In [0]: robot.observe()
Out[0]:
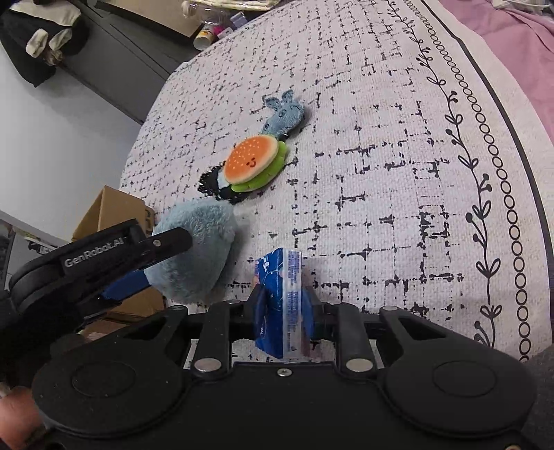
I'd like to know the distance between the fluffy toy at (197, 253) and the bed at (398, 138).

18.7 cm or so.

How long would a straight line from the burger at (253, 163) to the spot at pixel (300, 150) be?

It comes to 4.5 cm.

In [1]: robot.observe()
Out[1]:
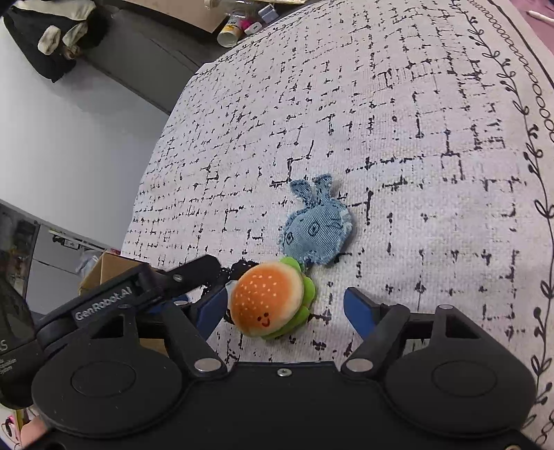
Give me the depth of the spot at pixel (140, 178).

Depth: 134.4 cm.

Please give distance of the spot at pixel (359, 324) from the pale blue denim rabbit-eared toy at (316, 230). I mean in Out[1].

Roughly 7.5 cm.

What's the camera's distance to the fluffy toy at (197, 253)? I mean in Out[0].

Depth: 19.8 cm.

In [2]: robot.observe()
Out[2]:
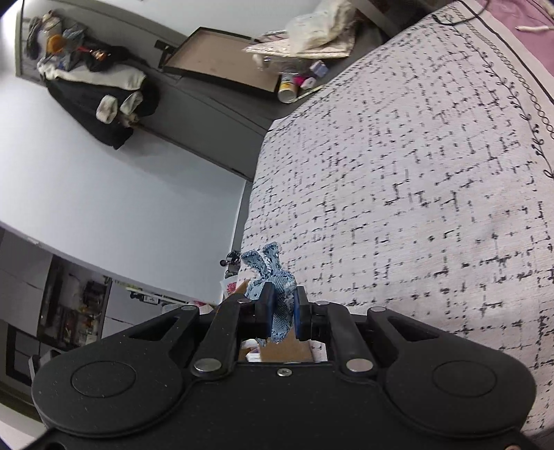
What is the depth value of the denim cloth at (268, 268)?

Depth: 16.0 cm.

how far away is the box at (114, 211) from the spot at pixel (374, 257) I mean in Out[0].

Close to 32.0 cm.

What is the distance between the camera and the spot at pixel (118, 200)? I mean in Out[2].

Approximately 125.8 cm.

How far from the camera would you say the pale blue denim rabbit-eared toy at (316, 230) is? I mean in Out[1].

It's roughly 16.9 cm from the lens.

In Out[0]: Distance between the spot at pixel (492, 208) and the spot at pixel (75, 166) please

It's about 165.4 cm.

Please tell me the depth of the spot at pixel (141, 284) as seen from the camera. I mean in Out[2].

I'd say 128.0 cm.

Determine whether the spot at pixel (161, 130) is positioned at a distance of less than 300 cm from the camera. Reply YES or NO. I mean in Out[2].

YES.

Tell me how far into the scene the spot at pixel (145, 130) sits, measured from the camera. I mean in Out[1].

Its depth is about 135.2 cm.

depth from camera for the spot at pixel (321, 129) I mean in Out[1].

About 22.5 cm from the camera.

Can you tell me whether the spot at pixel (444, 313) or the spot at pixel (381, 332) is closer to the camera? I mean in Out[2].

The spot at pixel (381, 332) is nearer.

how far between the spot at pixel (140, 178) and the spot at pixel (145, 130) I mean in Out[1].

Around 31.0 cm.

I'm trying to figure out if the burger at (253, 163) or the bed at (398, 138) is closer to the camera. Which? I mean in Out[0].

Closer: the bed

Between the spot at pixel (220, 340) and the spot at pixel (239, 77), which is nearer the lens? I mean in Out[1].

the spot at pixel (220, 340)

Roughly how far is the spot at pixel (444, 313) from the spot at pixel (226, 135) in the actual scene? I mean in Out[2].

Around 151.9 cm, point to point.

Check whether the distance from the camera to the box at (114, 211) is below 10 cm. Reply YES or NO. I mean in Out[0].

NO.

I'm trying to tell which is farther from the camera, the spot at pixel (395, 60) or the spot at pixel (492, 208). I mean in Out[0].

I'd go with the spot at pixel (395, 60).

